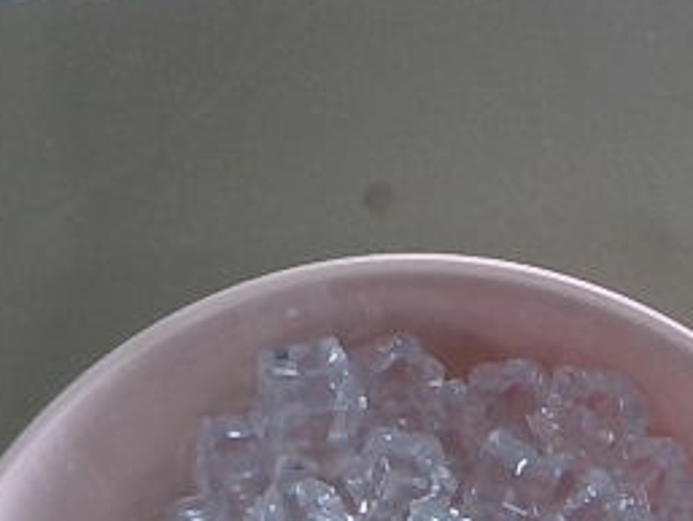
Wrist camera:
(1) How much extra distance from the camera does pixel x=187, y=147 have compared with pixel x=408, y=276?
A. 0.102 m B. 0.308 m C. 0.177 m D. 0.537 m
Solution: A
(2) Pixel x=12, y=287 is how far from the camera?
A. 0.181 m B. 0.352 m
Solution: B
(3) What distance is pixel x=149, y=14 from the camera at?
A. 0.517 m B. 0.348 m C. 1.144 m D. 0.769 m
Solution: B
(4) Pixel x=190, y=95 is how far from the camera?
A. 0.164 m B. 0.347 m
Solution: B
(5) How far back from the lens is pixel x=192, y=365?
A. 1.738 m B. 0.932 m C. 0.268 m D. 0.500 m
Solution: C
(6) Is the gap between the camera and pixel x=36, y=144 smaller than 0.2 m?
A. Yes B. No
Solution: B
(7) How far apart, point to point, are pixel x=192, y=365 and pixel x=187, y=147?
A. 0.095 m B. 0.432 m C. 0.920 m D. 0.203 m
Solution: A
